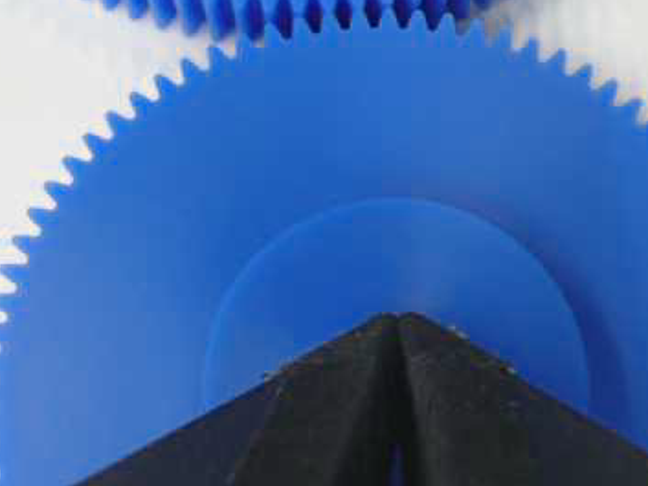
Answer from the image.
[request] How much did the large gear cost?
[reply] I can't tell the gear's price from a photo.
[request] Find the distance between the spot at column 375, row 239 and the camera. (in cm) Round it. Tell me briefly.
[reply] That's 17 cm.
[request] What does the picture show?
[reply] A close view of a large blue toothed gear with part of another blue gear at the top edge, on a pale surface, with dark gripper fingers at the bottom.
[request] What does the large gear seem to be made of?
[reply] Blue plastic, it seems
